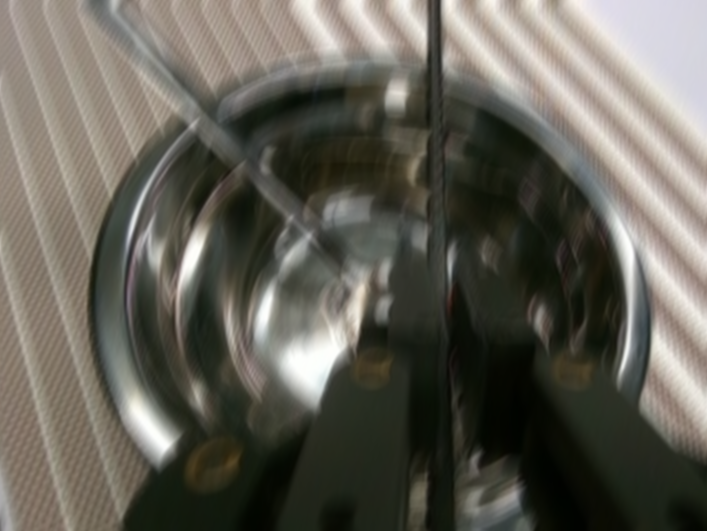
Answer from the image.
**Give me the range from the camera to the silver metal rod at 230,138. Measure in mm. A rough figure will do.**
roughly 136 mm

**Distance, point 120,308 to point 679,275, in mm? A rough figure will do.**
roughly 194 mm

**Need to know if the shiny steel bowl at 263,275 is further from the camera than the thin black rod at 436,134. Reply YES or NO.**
YES

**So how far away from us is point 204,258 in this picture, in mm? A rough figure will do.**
roughly 145 mm

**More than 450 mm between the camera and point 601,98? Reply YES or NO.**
NO

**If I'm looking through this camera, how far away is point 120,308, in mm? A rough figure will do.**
roughly 111 mm

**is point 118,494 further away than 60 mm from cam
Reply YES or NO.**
YES

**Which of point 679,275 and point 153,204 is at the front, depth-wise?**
point 153,204

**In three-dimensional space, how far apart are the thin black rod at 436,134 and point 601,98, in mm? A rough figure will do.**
roughly 150 mm

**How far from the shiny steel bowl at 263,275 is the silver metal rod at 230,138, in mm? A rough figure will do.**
roughly 47 mm

